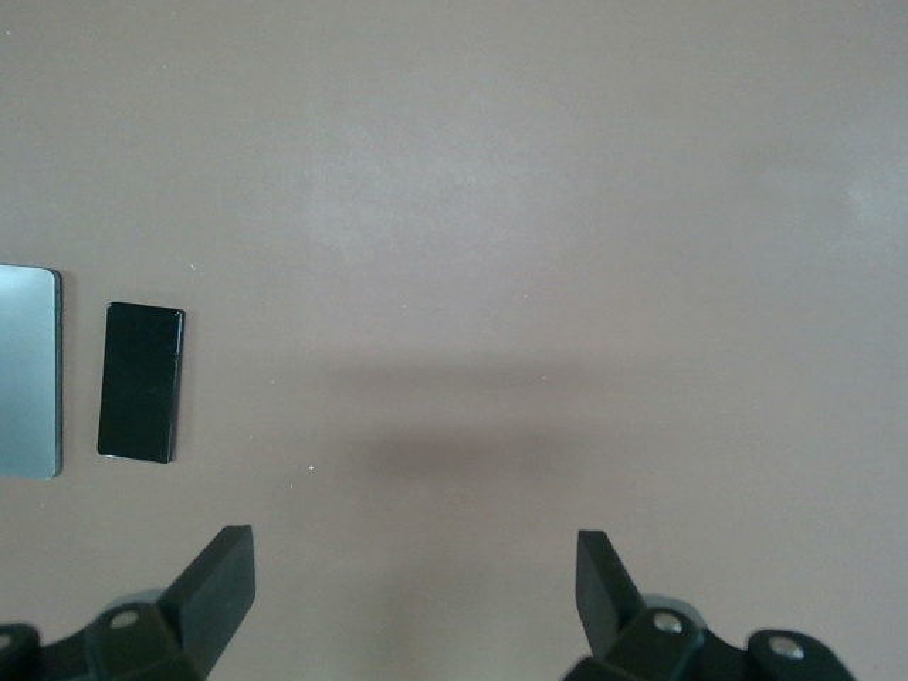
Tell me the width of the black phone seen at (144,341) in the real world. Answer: 7.6 centimetres.
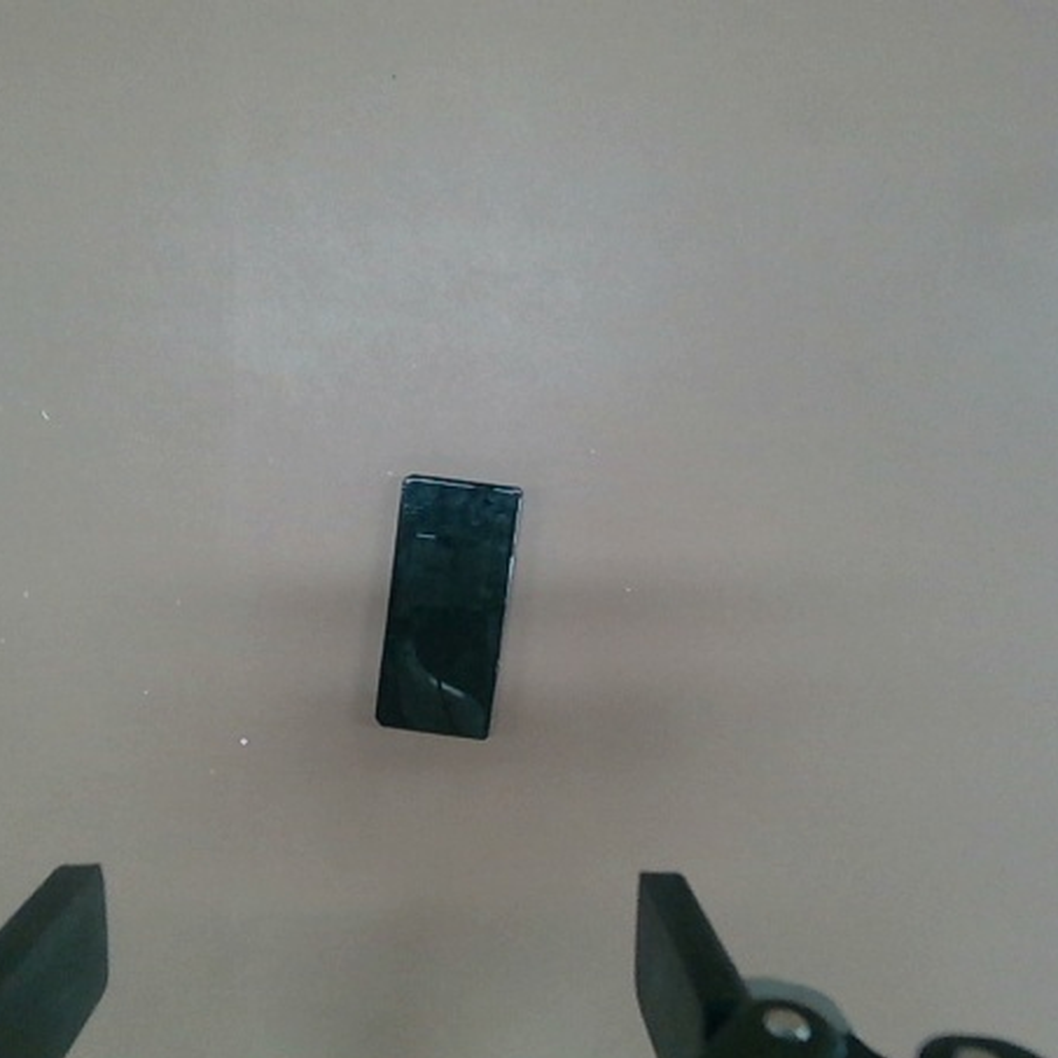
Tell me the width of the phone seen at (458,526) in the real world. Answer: 6.9 centimetres.
